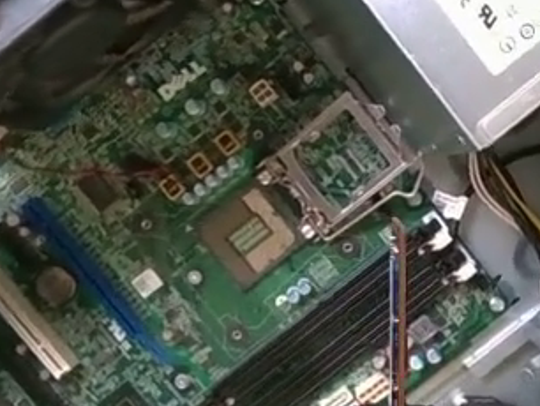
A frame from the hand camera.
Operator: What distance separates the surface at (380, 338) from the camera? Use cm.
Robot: Close to 35.8cm.
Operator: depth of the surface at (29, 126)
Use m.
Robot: It's 0.305m away.
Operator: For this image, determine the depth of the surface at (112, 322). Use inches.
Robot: Close to 14.8in.
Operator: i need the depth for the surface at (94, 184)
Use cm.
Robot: Around 37.2cm.
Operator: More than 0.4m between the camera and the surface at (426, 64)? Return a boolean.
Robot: false
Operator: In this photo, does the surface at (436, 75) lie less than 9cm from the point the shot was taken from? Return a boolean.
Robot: false
